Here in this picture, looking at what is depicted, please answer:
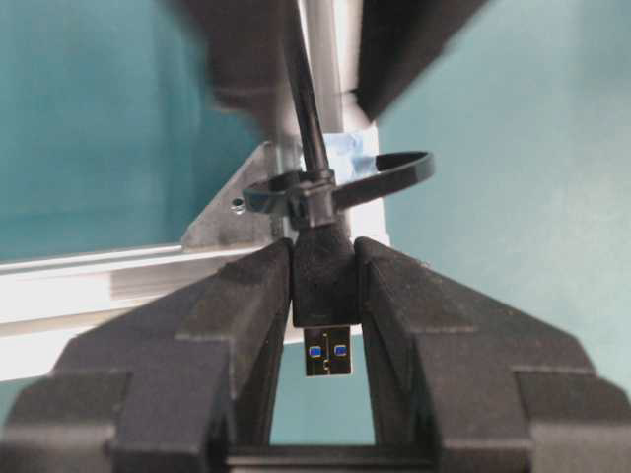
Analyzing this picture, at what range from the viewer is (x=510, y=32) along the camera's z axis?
20.9cm

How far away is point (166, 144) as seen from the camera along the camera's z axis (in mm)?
200

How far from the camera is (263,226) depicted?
0.594ft

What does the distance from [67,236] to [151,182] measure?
3.1cm

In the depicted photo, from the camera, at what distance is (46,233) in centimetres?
19.8

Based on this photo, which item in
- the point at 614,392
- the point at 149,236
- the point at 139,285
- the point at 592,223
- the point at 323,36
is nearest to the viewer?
the point at 614,392

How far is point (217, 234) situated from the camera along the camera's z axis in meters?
0.18

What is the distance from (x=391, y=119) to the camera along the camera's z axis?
20.8cm

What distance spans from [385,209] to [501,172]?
42mm

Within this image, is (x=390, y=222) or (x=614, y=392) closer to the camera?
(x=614, y=392)

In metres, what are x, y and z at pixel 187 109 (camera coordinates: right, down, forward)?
(-0.037, -0.039, 0.199)

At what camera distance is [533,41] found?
211 mm

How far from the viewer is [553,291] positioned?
11.8cm

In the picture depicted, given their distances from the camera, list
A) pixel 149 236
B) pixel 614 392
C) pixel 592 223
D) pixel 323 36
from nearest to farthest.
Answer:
pixel 614 392, pixel 323 36, pixel 149 236, pixel 592 223

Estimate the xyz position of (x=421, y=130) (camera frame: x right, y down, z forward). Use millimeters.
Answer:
(39, -34, 210)

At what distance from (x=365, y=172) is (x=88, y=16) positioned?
0.10 metres

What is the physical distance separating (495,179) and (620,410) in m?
0.14

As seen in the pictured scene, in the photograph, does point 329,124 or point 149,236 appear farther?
point 149,236

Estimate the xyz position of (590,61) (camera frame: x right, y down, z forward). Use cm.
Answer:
(9.8, -5.9, 21.4)

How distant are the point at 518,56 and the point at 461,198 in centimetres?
5.1

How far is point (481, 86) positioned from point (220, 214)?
0.326 ft

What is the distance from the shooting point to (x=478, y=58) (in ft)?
0.69

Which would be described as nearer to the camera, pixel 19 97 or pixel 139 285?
pixel 139 285
